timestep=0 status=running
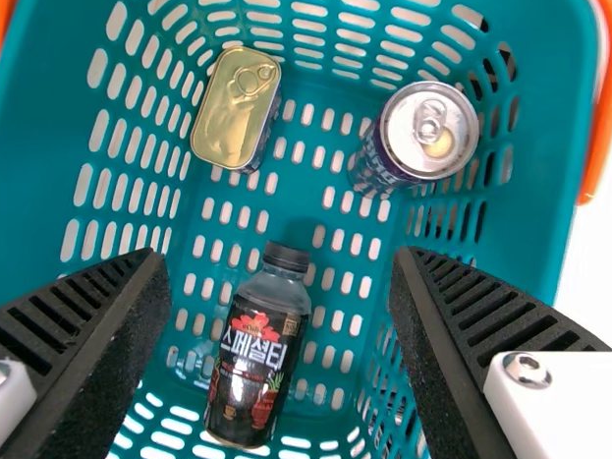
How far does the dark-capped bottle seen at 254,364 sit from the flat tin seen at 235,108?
About 0.207 metres

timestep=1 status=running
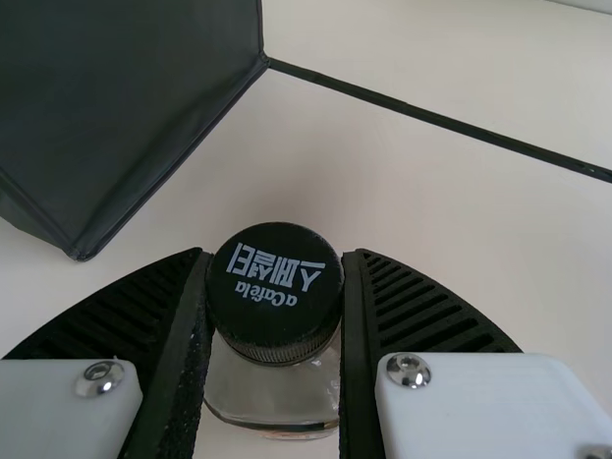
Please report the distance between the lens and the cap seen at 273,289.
About 0.108 metres

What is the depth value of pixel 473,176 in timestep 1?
About 0.345 metres

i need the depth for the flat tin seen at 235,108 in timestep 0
About 0.318 metres

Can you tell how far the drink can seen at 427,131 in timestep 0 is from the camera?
About 0.213 metres

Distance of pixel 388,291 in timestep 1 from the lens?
About 0.103 metres

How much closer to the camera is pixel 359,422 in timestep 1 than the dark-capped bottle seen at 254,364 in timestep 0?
0.229 metres

